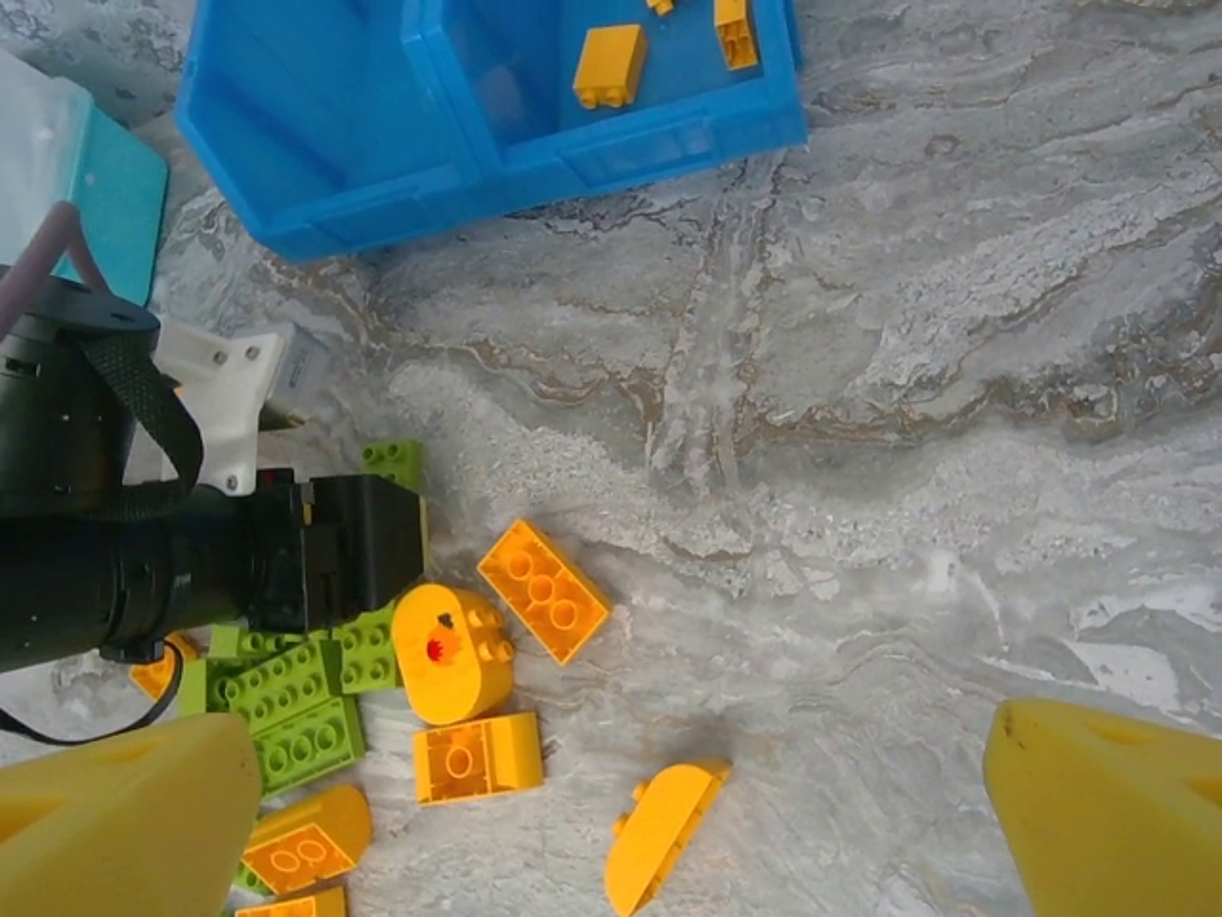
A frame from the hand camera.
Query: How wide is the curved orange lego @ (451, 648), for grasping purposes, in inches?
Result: 1.9
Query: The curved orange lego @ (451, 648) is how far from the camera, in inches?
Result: 13.0
